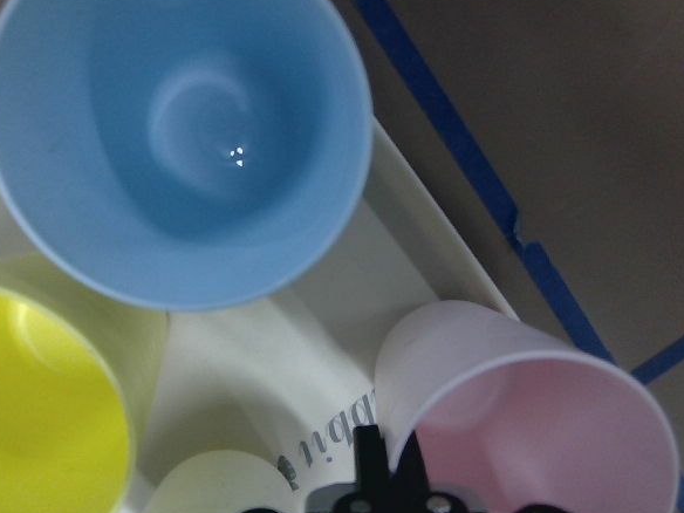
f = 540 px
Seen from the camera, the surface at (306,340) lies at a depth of 8.2 inches.
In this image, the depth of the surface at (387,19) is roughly 7.4 inches.
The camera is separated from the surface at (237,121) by 7.4 inches.
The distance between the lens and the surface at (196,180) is 7.5 inches.
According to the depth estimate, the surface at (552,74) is 7.8 inches from the camera.
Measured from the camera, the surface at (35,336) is 7.8 inches away.
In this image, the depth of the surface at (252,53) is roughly 6.7 inches.
